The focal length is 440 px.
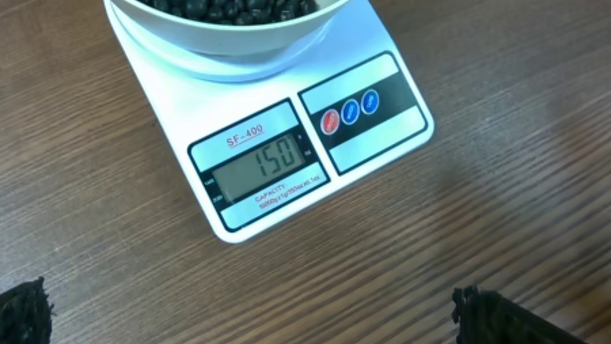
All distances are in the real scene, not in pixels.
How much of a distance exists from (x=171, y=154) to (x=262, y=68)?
7.6 cm

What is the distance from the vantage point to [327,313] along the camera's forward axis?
0.265m

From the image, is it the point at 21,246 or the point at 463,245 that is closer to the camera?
the point at 21,246

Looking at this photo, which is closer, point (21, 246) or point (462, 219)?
point (21, 246)

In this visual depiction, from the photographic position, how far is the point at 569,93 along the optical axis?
0.326 meters

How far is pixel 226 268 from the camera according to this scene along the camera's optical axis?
257 mm

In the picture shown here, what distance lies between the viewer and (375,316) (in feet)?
0.887

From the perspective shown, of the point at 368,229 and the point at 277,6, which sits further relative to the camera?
the point at 368,229

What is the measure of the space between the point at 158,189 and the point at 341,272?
120 mm

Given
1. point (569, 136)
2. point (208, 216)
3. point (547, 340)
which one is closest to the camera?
point (547, 340)

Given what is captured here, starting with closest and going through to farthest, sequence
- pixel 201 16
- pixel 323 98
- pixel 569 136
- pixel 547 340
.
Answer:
pixel 547 340, pixel 201 16, pixel 323 98, pixel 569 136

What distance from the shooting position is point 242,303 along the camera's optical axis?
0.256 meters

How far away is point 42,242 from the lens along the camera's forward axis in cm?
23.8

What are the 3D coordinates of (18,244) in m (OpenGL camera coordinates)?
(-0.162, -0.041, -0.236)

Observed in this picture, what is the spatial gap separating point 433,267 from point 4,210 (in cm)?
25.7

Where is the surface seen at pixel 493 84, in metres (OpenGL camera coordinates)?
(0.129, 0.061, -0.315)

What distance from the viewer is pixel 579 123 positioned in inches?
12.72

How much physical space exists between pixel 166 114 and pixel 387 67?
137mm

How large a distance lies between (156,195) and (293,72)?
0.358ft

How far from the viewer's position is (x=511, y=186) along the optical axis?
0.996ft

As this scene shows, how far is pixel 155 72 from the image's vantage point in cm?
24.5

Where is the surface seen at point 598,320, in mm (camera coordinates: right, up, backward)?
(184, -93, -299)
